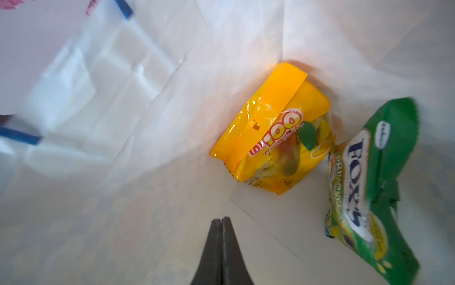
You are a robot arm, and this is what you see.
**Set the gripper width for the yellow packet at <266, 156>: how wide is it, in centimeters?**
12.7 cm

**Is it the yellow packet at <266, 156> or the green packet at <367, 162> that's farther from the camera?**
The yellow packet

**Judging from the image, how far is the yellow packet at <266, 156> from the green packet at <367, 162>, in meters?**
0.094 m

